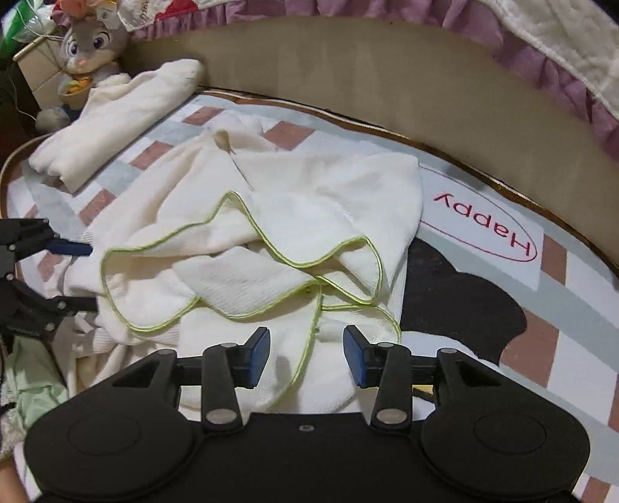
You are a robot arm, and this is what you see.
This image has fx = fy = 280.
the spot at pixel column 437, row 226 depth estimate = 11.9 inches
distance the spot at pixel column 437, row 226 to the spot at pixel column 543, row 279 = 6.0 inches
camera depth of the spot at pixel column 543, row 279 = 9.9 inches
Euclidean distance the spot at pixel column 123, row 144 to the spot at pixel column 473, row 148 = 24.1 inches
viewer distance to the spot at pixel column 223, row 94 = 20.5 inches
